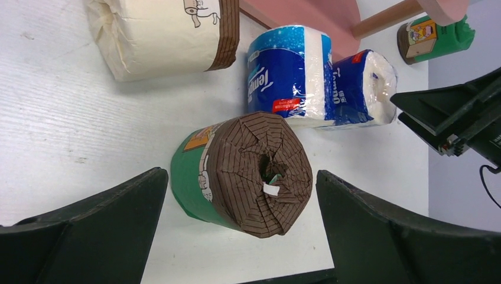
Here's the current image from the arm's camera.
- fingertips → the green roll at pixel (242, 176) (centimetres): 6.4
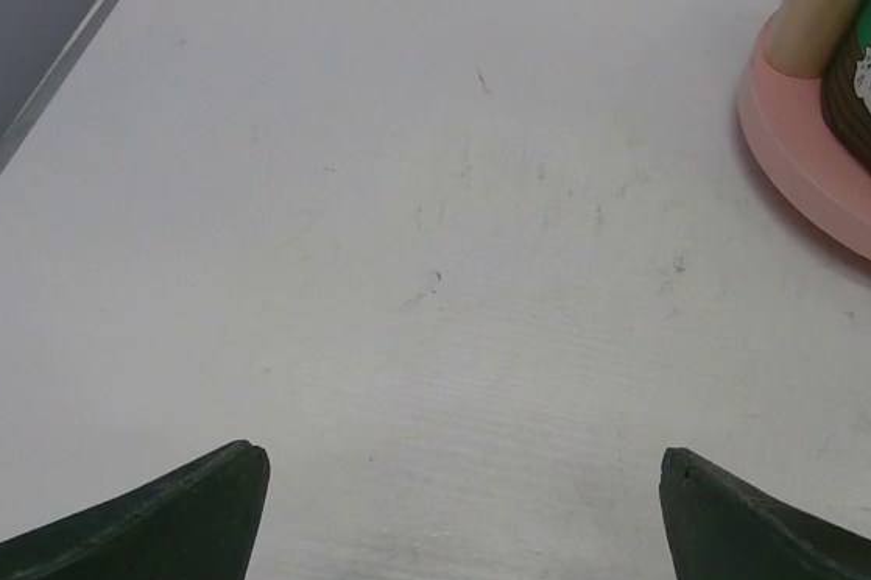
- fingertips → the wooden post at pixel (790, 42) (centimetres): 23.6
